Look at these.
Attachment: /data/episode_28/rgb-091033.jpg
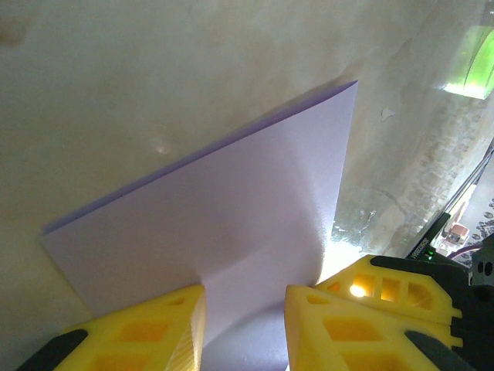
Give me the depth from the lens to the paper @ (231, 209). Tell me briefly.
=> Depth: 87 mm.
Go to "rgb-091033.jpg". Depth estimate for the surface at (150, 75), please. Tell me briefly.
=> 55 mm or so.
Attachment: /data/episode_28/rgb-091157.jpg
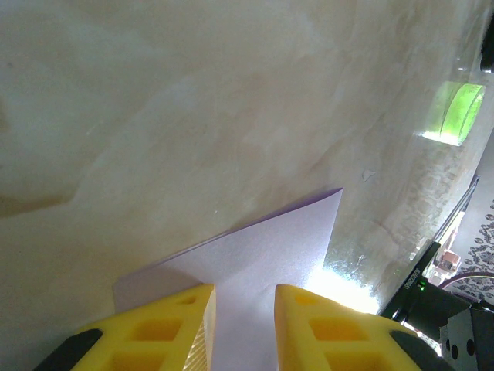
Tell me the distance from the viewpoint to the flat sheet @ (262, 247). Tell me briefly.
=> Approximately 106 mm.
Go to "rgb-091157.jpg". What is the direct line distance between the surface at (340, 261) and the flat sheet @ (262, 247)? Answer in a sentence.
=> I get 84 mm.
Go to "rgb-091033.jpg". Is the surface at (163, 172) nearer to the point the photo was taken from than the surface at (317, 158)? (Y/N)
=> Y
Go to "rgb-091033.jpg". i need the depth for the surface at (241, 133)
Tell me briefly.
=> Around 77 mm.
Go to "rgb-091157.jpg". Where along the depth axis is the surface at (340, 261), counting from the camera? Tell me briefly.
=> About 172 mm.
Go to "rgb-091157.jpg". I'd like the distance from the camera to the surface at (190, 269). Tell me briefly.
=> 84 mm or so.
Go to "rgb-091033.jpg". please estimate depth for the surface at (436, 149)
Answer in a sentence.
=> I'd say 237 mm.
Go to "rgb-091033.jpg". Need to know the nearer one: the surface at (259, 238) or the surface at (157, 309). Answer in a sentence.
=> That would be the surface at (157, 309).
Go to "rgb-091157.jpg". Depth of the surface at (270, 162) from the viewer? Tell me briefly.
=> Roughly 92 mm from the viewpoint.
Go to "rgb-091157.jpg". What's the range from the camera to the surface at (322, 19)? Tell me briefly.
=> Depth: 85 mm.
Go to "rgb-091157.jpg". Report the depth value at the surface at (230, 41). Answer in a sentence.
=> It's 66 mm away.
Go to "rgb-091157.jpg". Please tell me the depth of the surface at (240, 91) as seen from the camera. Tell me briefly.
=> 73 mm from the camera.
